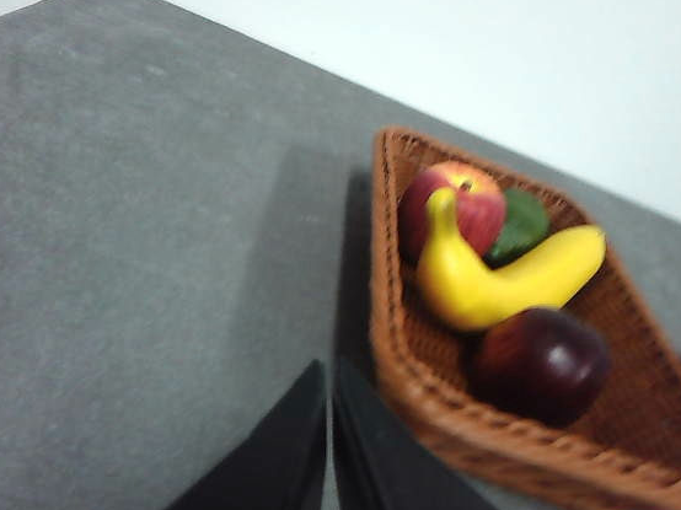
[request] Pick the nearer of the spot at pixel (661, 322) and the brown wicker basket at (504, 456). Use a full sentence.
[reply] Looking at the spot at pixel (661, 322) and the brown wicker basket at (504, 456), what sits nearer the lens is the brown wicker basket at (504, 456).
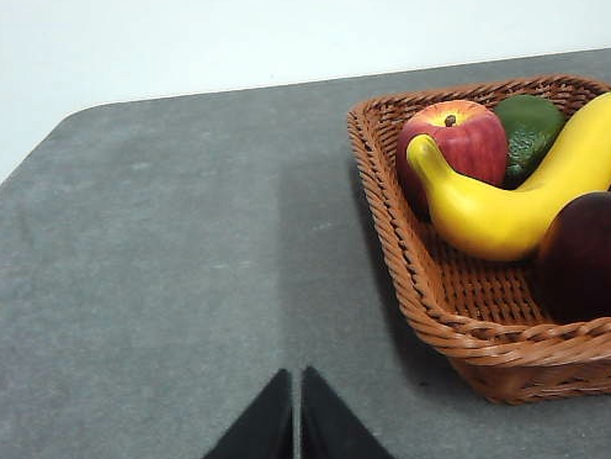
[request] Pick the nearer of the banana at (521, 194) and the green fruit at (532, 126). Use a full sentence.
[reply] Looking at the banana at (521, 194) and the green fruit at (532, 126), what sits nearer the lens is the banana.
